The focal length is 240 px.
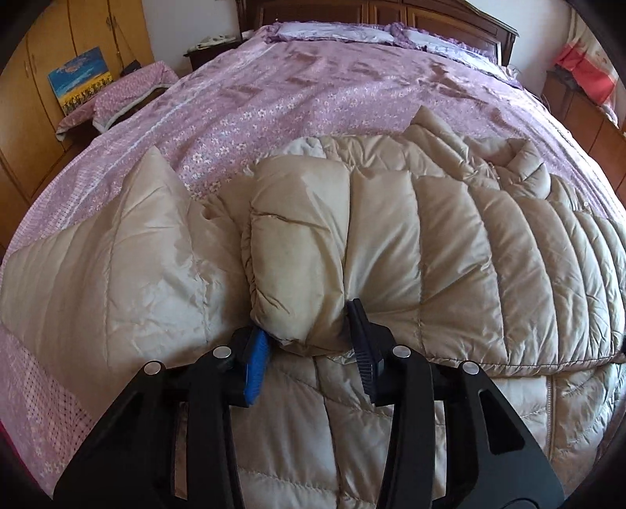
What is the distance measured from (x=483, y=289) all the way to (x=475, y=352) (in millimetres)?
34

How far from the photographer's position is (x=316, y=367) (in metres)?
0.097

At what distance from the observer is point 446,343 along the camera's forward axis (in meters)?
0.095

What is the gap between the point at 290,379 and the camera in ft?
0.312

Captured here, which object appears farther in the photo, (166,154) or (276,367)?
(166,154)

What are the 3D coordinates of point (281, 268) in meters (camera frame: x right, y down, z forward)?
(-0.012, 0.007, 0.096)

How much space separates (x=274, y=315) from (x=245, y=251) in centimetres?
4.0

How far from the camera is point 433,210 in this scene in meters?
0.127

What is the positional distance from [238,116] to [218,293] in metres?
0.254

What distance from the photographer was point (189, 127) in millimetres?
290

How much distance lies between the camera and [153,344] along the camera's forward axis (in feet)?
0.236

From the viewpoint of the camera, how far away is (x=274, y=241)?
10.0 centimetres

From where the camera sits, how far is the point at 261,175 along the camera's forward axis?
113mm

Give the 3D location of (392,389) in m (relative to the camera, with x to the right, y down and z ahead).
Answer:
(0.026, 0.044, 0.063)

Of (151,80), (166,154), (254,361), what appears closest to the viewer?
(254,361)

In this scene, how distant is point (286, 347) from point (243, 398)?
0.039m

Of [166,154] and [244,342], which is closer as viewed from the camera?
[244,342]
